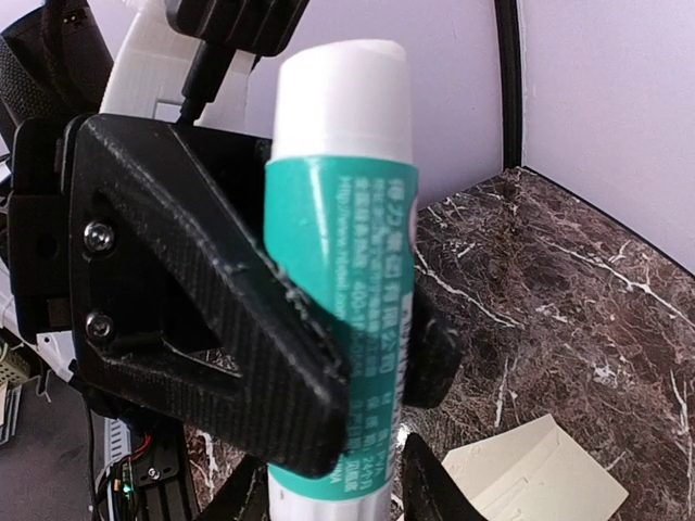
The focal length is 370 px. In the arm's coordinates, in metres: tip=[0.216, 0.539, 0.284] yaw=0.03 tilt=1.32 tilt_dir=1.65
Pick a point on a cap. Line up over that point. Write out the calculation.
Cap: at (343, 91)
Spot straight below the gripper: (338, 450)
Error right in the picture ~ 0.018 m
Error up in the picture ~ 0.011 m
Picture right, in the arm's axes = (cos(yaw), sin(yaw)) = (cos(0.03), sin(0.03)) = (1.000, 0.030)
Picture up, in the arm's axes = (-sin(yaw), cos(yaw)) = (-0.030, 1.000)
Move = error right * picture right + error up * picture up = 0.018 * (1.000, 0.030) + 0.011 * (-0.030, 1.000) = (0.018, 0.012) m
New position = tip + move = (0.216, 0.539) + (0.018, 0.012) = (0.234, 0.551) m
Length of the move = sqrt(0.018**2 + 0.012**2) = 0.022 m
Lined up before the move (within 0.02 m)? 0.022 >= 0.02, so no
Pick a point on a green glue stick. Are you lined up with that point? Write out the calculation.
Green glue stick: at (341, 174)
Spot straight below the gripper: (338, 450)
Error right in the picture ~ 0.016 m
Error up in the picture ~ 0.004 m
Picture right, in the arm's axes = (cos(yaw), sin(yaw)) = (cos(0.03), sin(0.03)) = (1.000, 0.030)
Picture up, in the arm's axes = (-sin(yaw), cos(yaw)) = (-0.030, 1.000)
Move = error right * picture right + error up * picture up = 0.016 * (1.000, 0.030) + 0.004 * (-0.030, 1.000) = (0.016, 0.004) m
New position = tip + move = (0.216, 0.539) + (0.016, 0.004) = (0.232, 0.543) m
Length of the move = sqrt(0.016**2 + 0.004**2) = 0.016 m
Lined up (within 0.02 m)? 0.016 < 0.02, so yes
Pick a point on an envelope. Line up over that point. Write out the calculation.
Envelope: at (529, 472)
Spot straight below the gripper: (338, 450)
Error right in the picture ~ 0.130 m
Error up in the picture ~ 0.048 m (measured in the arm's xy plane; from this camera angle, the point appears below the landing spot)
Picture right, in the arm's axes = (cos(yaw), sin(yaw)) = (cos(0.03), sin(0.03)) = (1.000, 0.030)
Picture up, in the arm's axes = (-sin(yaw), cos(yaw)) = (-0.030, 1.000)
Move = error right * picture right + error up * picture up = 0.130 * (1.000, 0.030) + 0.048 * (-0.030, 1.000) = (0.129, 0.052) m
New position = tip + move = (0.216, 0.539) + (0.129, 0.052) = (0.345, 0.591) m
Length of the move = sqrt(0.129**2 + 0.052**2) = 0.139 m
Lined up before the move (within 0.02 m)? 0.139 >= 0.02, so no
